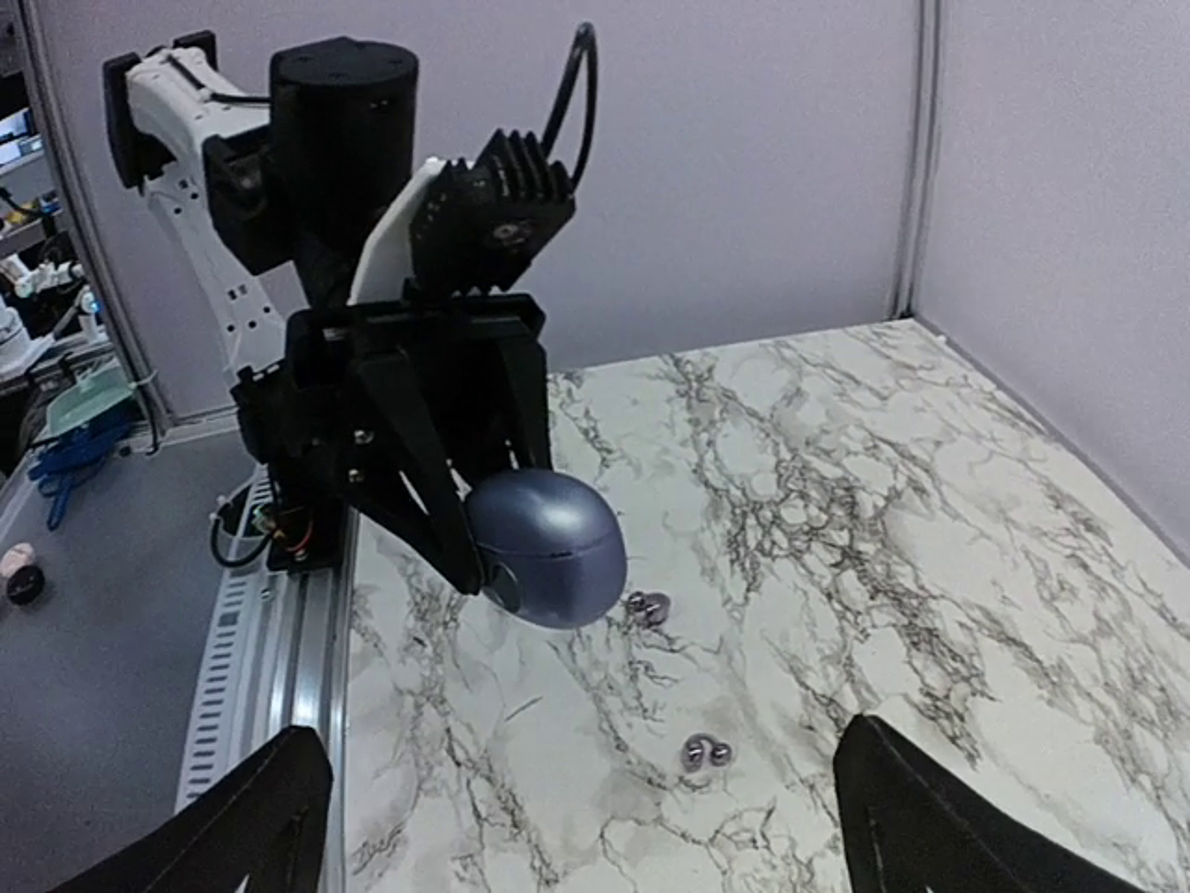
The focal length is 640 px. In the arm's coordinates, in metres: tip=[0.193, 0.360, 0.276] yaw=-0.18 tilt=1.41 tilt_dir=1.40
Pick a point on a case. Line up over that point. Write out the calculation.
Case: pixel (543, 547)
Going straight down, the gripper lands: below the picture
Gap right in the picture: about -0.012 m
Gap up in the picture: about 0.075 m
Picture right, in the arm's axes = (cos(yaw), sin(yaw)) = (cos(-0.18), sin(-0.18)) = (0.984, -0.179)
Picture up, in the arm's axes = (-sin(yaw), cos(yaw)) = (0.179, 0.984)
Move = gap right * picture right + gap up * picture up = -0.012 * (0.984, -0.179) + 0.075 * (0.179, 0.984) = (0.002, 0.076) m
Target = tip + move = (0.193, 0.360) + (0.002, 0.076) = (0.195, 0.436) m
Length of the move = sqrt(0.002^2 + 0.076^2) = 0.076 m
Lined up before moving (within 0.02 m)? 0.076 >= 0.02, so no
